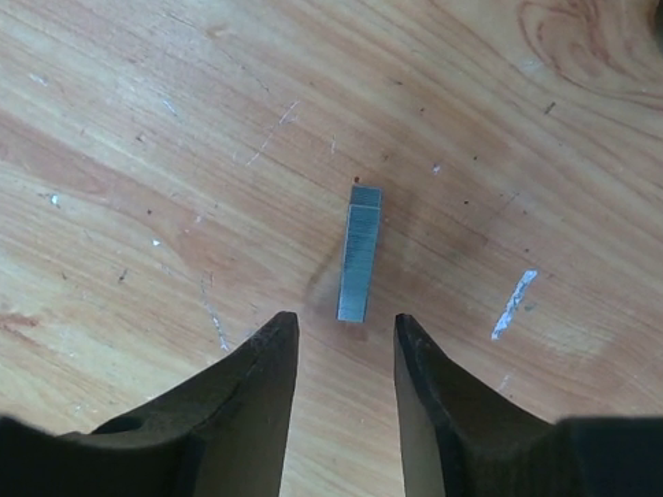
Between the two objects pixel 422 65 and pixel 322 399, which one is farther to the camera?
pixel 322 399

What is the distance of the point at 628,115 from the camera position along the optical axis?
12.3 centimetres

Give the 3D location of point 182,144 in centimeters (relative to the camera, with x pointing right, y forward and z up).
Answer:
(-3.8, 14.0, 2.7)

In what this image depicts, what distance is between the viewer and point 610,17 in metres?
0.113

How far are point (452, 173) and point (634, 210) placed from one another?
49mm

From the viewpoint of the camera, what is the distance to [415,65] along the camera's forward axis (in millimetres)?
124

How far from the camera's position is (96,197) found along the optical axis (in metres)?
0.151

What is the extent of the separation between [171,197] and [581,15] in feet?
0.364

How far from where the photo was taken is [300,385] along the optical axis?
0.579ft

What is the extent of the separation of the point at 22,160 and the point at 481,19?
0.124 meters

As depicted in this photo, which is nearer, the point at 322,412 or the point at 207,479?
the point at 207,479

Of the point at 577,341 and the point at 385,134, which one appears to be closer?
the point at 385,134

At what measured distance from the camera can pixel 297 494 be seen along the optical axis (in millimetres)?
205

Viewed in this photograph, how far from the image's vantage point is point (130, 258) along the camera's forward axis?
16.0cm

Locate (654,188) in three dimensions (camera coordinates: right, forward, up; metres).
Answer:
(0.082, 0.130, 0.015)

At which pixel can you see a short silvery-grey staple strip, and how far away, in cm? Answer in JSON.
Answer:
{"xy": [359, 253], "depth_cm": 13.6}

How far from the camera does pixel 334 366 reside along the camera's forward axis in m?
0.171
